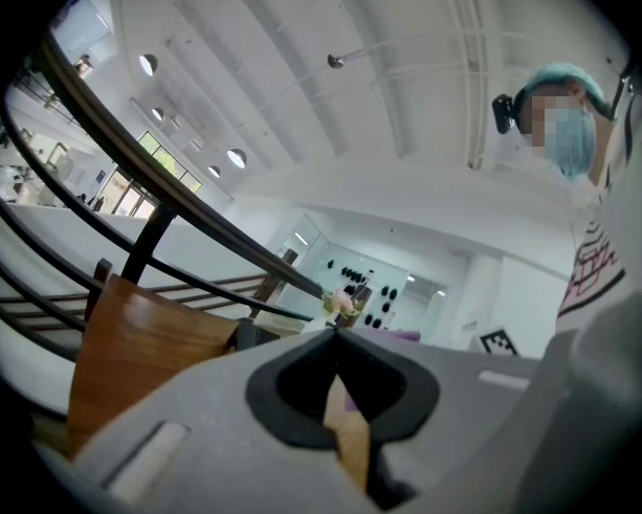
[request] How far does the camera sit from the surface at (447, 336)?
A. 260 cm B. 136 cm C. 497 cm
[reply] A
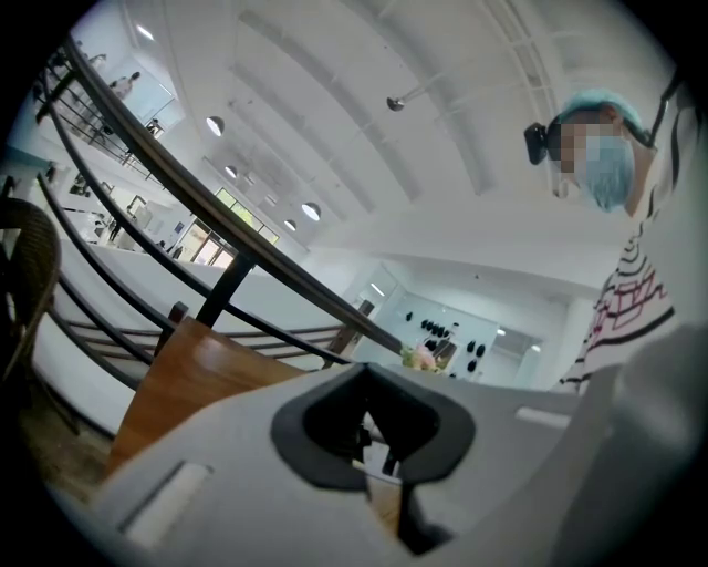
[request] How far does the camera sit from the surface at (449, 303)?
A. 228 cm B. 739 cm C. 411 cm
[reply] C
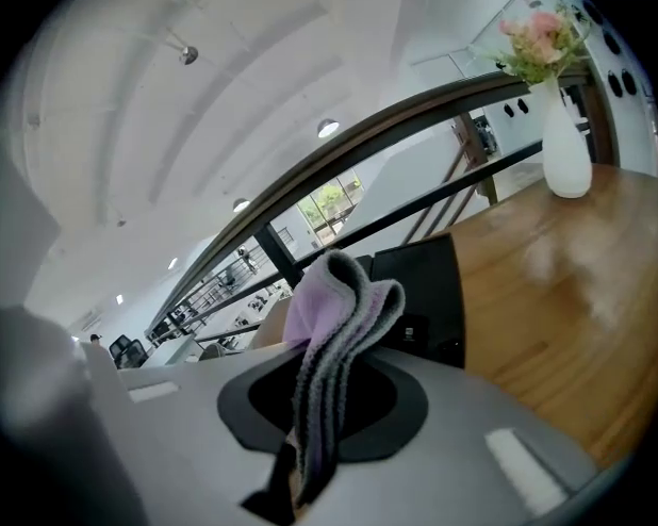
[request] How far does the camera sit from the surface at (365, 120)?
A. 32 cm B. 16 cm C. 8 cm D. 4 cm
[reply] A
